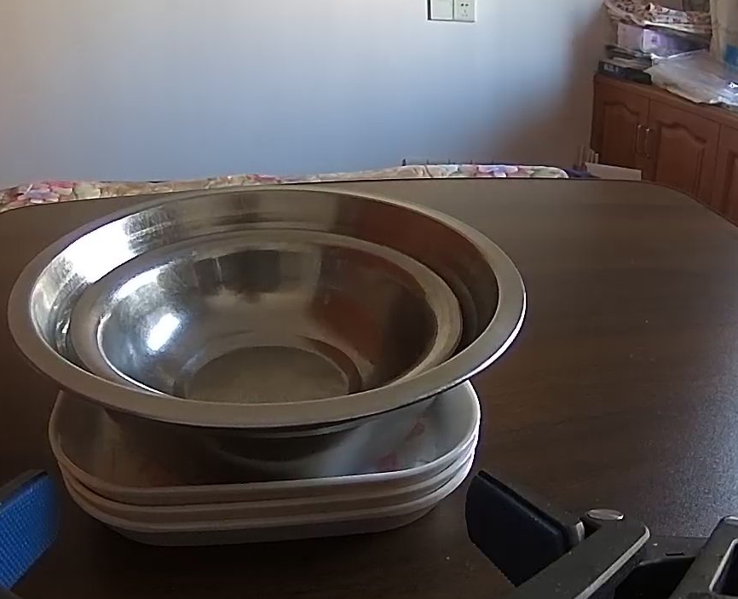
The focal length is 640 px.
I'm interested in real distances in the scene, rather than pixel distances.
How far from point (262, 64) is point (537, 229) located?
1.785 meters

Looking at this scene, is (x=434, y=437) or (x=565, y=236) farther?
(x=565, y=236)

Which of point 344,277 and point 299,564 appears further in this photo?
point 344,277

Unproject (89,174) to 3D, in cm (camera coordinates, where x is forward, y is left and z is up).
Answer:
(206.3, 97.2, 45.5)

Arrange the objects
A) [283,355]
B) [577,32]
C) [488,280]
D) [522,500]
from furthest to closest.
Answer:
[577,32], [283,355], [488,280], [522,500]

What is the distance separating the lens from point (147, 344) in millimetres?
222

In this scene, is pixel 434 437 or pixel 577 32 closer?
pixel 434 437

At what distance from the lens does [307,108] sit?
2.115 metres

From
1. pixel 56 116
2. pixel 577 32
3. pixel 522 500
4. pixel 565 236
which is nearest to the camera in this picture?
pixel 522 500

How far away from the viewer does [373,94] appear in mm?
2133

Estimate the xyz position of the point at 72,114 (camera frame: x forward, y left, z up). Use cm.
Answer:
(196.2, 100.1, 65.7)

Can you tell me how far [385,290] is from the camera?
9.84 inches

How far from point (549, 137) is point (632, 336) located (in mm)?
2132

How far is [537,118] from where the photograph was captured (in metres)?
2.257

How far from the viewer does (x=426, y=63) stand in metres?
2.116

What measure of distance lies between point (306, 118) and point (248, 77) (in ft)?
0.809

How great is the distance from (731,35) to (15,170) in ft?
8.381

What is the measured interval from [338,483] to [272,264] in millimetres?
102

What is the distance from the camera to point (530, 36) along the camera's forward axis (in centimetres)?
212.3

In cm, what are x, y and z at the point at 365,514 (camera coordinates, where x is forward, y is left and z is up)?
(19.1, 0.0, -6.7)

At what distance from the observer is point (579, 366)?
0.994 ft

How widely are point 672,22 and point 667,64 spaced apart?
249mm

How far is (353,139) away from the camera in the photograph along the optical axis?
2186mm
